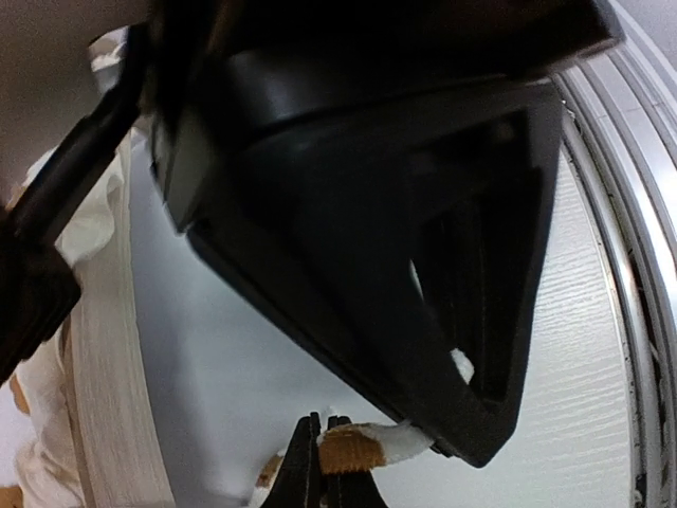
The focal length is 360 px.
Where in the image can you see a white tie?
(360, 449)

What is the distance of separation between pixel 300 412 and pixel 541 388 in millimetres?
149

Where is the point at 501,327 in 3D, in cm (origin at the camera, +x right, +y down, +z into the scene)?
(3.6, 1.7, 6.8)

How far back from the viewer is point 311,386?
0.222 metres

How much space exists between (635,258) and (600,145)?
0.248 ft

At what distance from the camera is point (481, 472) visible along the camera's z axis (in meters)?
0.160

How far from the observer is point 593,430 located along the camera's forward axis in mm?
140

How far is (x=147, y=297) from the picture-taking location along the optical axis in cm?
32.2

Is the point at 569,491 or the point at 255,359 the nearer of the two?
the point at 569,491

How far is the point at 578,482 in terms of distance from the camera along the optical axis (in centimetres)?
13.4

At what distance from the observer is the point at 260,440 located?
8.83 inches

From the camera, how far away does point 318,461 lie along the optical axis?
7.0 centimetres

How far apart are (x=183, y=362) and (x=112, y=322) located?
0.103 metres

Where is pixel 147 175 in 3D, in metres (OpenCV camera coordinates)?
(-0.219, -0.088, 0.393)

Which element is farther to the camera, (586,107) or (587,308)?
(586,107)

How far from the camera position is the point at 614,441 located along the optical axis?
0.132 metres

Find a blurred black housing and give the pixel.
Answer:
[349, 159]

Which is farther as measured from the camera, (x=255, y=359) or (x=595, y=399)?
(x=255, y=359)
